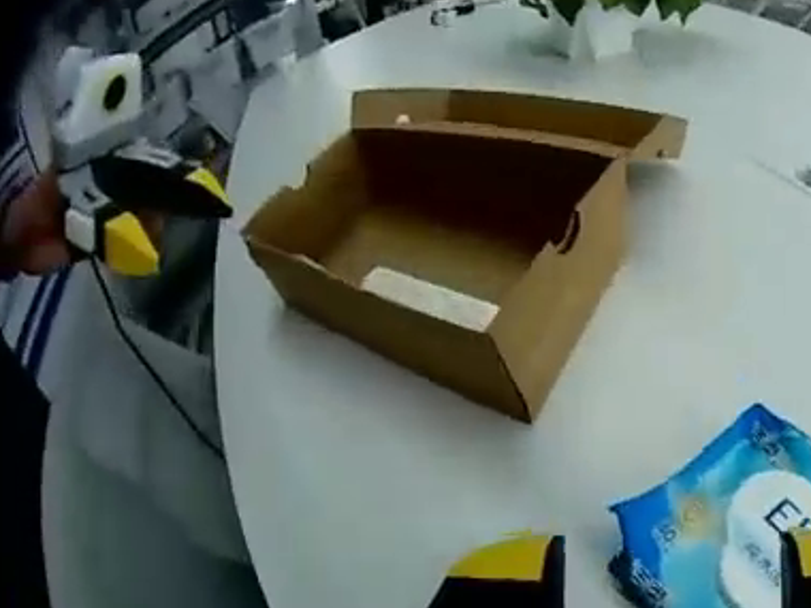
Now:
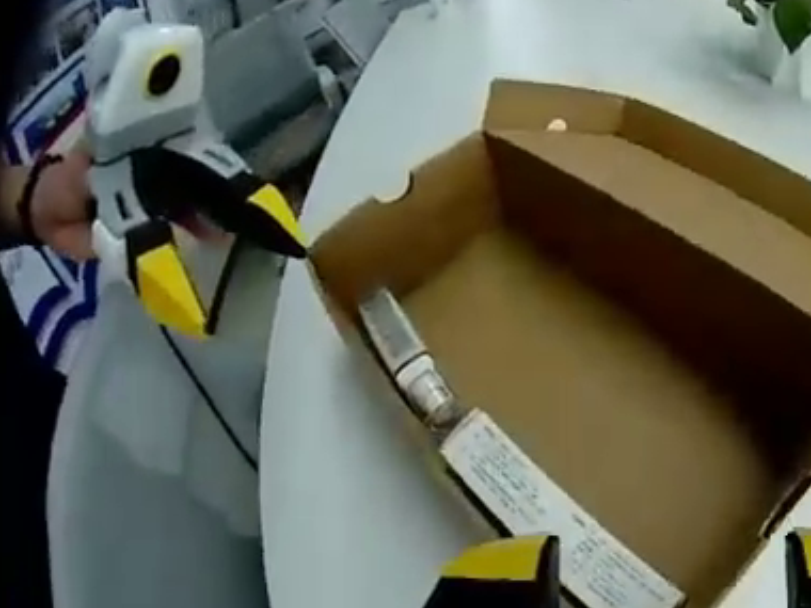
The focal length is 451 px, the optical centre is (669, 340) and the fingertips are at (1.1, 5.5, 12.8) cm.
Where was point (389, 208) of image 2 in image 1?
[297, 193]
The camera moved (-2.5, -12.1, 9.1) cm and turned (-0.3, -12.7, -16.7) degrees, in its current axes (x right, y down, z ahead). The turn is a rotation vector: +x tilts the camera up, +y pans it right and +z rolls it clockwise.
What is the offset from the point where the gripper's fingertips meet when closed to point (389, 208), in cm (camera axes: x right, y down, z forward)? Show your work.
In image 1: (297, 193)
Lens distortion: too large to triangulate
Depth by eye ≈ 24.1 cm
Right of the camera ≈ -18.1 cm
Down from the camera ≈ -8.6 cm
Offset = (right, down, depth) - fingertips = (-18.1, -8.6, 24.1) - (1.1, 5.5, 12.8) = (-19.2, -14.1, 11.3) cm
Between the fingers? no
